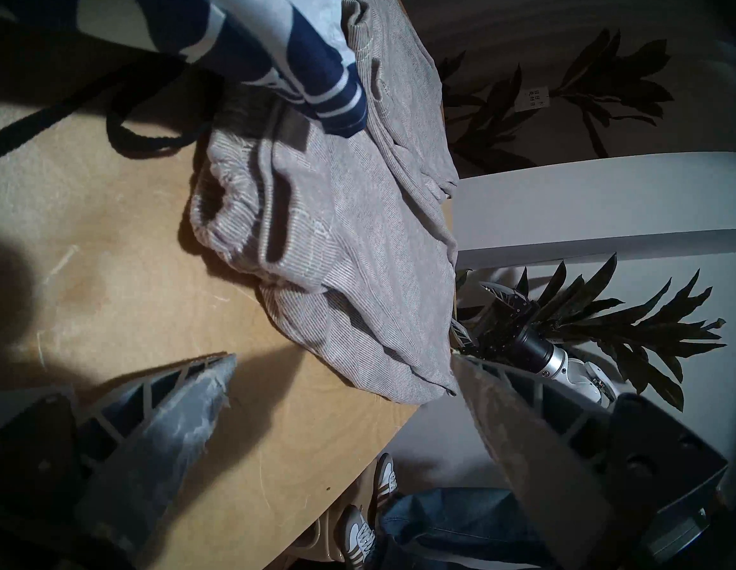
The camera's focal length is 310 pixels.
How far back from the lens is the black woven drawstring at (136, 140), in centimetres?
Maybe 8.3 centimetres.
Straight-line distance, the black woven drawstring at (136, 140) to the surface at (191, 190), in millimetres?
I get 27 millimetres.
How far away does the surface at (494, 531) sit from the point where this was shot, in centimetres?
Estimated at 74.8 centimetres.
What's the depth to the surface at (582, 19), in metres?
The surface at (582, 19) sits about 0.866 metres away.
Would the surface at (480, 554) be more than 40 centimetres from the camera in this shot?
yes
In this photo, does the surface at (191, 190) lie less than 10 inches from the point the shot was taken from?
yes
